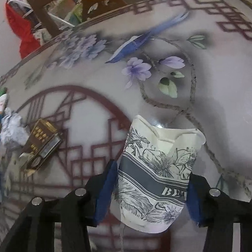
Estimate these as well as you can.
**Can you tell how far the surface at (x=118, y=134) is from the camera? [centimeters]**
17

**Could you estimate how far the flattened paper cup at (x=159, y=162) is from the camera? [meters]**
0.10

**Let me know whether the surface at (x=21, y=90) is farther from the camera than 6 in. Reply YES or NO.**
YES.

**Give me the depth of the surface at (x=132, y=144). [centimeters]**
12

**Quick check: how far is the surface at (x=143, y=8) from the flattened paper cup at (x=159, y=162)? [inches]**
14

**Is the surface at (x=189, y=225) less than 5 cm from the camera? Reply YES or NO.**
NO.

